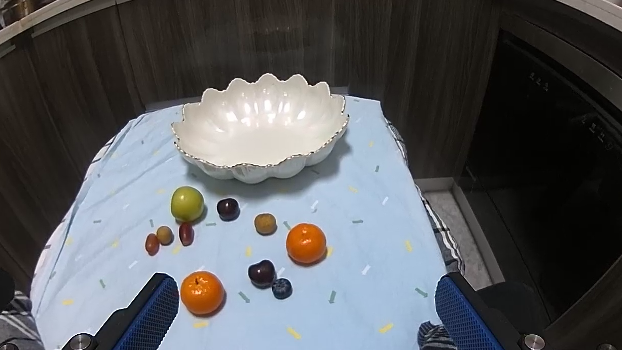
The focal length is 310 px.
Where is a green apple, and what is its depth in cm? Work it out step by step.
Location: (188, 202)
Edges: (187, 186), (187, 221)
Apparent size = 221 - 186 = 35 px
Physical size ≈ 4.6 cm
Depth = focal length · physical size / apparent size = 310 · 4.6 / 35 = 40.7 cm
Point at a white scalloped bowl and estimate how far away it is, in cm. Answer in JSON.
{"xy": [264, 129], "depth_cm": 57.1}
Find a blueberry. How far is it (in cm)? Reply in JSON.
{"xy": [281, 289], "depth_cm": 31.8}
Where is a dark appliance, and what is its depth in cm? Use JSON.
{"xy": [574, 161], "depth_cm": 45.9}
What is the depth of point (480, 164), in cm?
85.4
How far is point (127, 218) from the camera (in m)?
0.410
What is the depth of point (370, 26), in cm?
69.6
